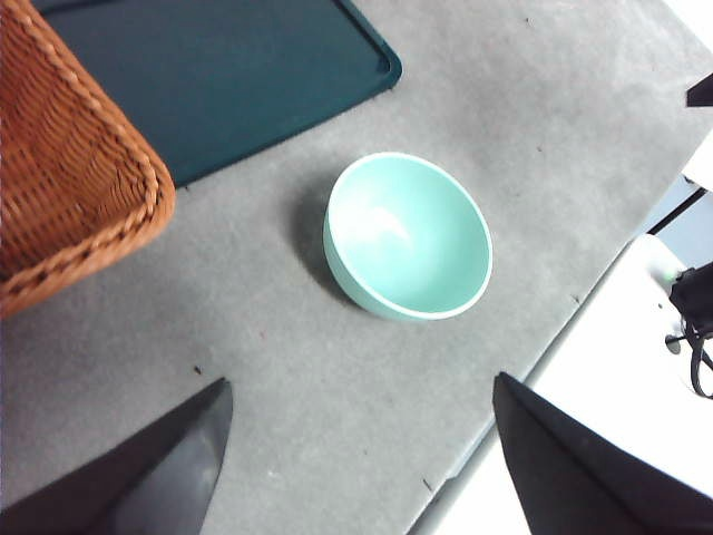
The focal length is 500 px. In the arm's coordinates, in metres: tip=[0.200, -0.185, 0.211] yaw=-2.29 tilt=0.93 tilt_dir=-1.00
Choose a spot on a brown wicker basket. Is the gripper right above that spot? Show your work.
Brown wicker basket: at (87, 194)
Where the gripper would land: (246, 487)
Error right in the picture ≈ -0.110 m
Error up in the picture ≈ 0.145 m
Picture right, in the arm's axes = (cos(yaw), sin(yaw)) = (cos(-2.29), sin(-2.29)) = (-0.659, -0.752)
Picture up, in the arm's axes = (-sin(yaw), cos(yaw)) = (0.752, -0.659)
Move = error right × picture right + error up × picture up = -0.110 × (-0.659, -0.752) + 0.145 × (0.752, -0.659) = (0.182, -0.013) m
Goal = tip + move = (0.200, -0.185) + (0.182, -0.013) = (0.382, -0.198) m
Length of the move = √(0.182² + (-0.013)²) = 0.182 m
Lined up (within 0.02 m)? 0.182 ≥ 0.02, so no
